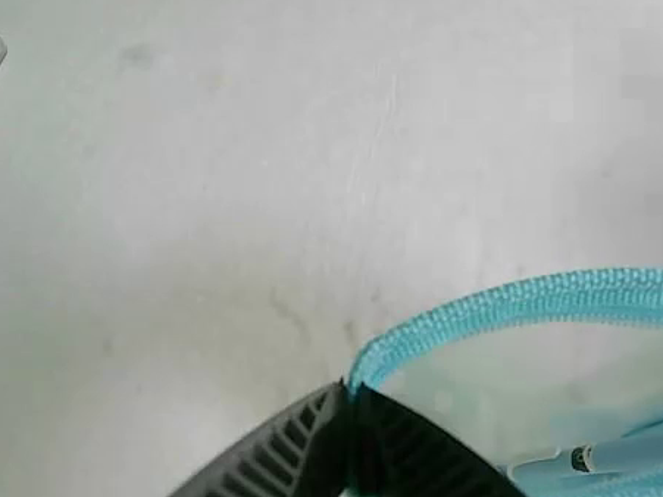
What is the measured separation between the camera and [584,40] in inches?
12.39

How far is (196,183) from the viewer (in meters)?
0.31

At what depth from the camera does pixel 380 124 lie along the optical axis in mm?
313

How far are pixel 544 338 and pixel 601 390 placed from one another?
0.03 meters

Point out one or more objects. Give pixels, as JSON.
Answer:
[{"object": "open blue pouch", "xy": [621, 285]}]

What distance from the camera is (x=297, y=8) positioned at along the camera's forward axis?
1.064ft

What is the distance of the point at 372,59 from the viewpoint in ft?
1.04

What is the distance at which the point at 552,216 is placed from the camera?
302mm

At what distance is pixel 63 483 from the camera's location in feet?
0.96

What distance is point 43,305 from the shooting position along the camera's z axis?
0.31m

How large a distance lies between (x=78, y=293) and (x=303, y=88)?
138mm

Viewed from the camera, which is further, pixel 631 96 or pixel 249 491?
pixel 631 96

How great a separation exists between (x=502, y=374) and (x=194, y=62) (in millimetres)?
201

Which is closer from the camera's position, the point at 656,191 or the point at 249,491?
the point at 249,491

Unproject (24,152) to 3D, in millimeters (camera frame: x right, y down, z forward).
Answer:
(-141, -44, 318)

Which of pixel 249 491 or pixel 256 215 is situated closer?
pixel 249 491

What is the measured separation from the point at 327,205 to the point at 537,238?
0.10m

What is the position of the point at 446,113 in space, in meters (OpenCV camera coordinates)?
(0.054, -0.063, 0.312)
